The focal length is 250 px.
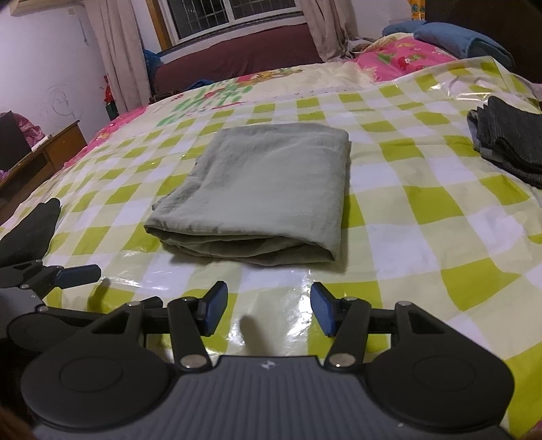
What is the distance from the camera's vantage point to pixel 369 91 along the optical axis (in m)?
0.555

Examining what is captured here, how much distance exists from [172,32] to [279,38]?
118.4cm

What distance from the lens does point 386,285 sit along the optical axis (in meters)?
0.174

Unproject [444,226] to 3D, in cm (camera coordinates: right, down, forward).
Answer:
(16.7, 0.0, 19.7)

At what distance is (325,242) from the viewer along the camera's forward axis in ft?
0.587

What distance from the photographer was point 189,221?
0.216 m

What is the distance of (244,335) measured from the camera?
0.555ft

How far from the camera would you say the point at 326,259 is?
19.0 cm

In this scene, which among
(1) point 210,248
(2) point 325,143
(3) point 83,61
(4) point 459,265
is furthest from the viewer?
(3) point 83,61

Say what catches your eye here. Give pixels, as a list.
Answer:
- wooden cabinet (44, 158)

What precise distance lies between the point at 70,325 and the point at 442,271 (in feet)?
0.887

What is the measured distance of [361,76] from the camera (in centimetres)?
66.6

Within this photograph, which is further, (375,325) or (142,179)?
(142,179)

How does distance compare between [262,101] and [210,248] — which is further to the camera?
[262,101]

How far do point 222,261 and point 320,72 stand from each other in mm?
846

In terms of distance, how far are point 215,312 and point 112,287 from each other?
0.627ft

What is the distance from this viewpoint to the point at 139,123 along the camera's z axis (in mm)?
872

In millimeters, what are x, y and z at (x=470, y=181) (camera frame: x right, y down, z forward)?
(246, -56, 229)
